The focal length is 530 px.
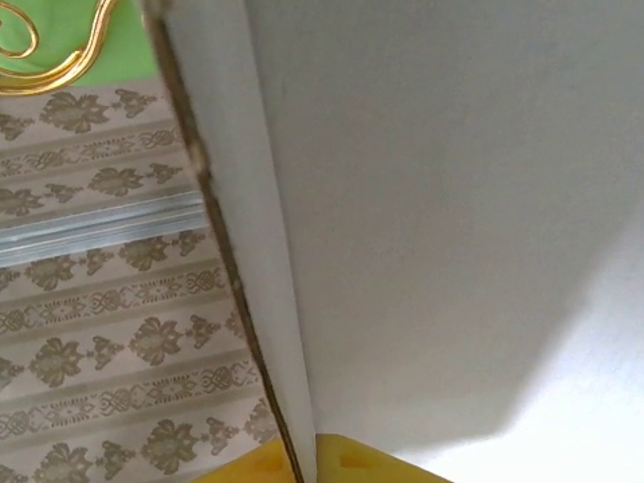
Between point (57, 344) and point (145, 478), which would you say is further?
point (57, 344)

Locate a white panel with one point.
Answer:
[490, 187]

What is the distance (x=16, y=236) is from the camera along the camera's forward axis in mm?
729

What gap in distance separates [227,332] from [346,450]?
0.654 meters

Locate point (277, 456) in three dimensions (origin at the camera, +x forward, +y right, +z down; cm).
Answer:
(7.9, -0.7, 3.3)

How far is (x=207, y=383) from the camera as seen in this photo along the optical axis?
687mm

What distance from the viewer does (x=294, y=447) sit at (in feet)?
0.224

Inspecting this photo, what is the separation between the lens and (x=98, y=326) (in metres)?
0.712

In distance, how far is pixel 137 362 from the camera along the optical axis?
0.694 meters

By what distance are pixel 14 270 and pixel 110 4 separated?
62.5 cm

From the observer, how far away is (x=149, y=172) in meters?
0.701

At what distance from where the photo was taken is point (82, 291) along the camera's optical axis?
0.732 meters

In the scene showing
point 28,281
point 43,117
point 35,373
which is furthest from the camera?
point 28,281

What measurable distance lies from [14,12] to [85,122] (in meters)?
0.365

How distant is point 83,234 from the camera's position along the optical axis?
0.746m

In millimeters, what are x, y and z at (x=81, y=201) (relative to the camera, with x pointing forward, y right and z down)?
(720, -335, -55)

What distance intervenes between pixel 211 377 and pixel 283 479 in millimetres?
651

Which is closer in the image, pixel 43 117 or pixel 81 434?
pixel 43 117
